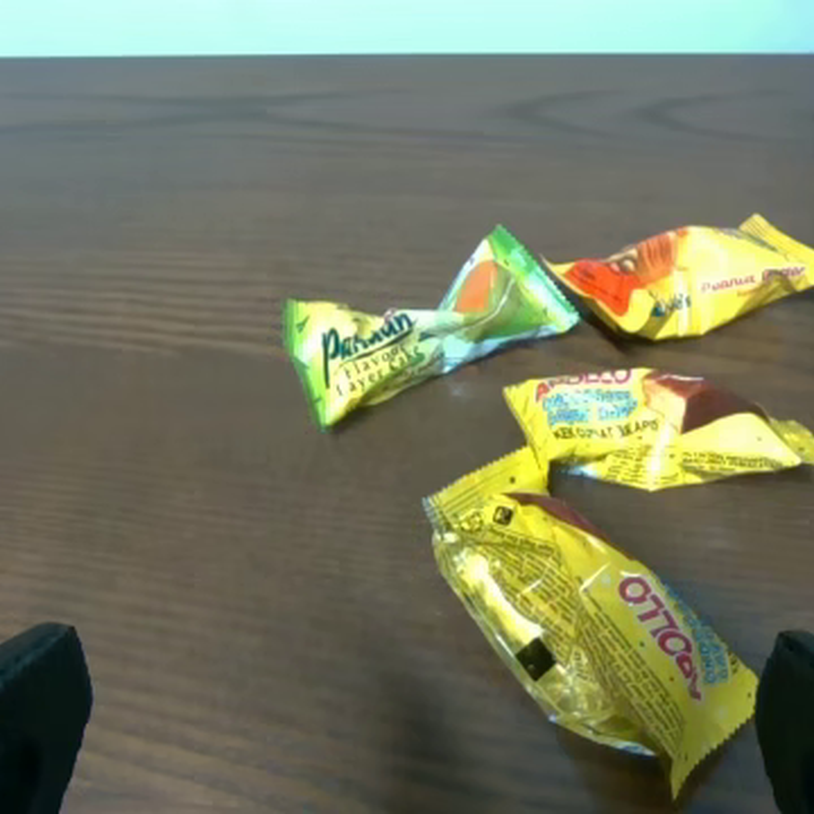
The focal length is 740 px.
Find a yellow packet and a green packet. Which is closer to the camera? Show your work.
Yellow packet: at (629, 670), depth ≈ 19.9 cm
Green packet: at (362, 353), depth ≈ 29.3 cm
Depths: 19.9 < 29.3
Closer to the camera: yellow packet
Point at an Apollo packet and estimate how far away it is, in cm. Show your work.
Position in the image: (645, 428)
Opposite edges: (665, 373), (675, 485)
Span in the image = √((675 - 665)² + (485 - 373)²) = 112 px
Actual span ≈ 4.2 cm
Distance = focal length · actual span / span in the image = 740 · 4.2 / 112 = 27.8 cm
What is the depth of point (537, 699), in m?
0.216
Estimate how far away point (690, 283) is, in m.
0.311
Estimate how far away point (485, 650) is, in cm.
23.4
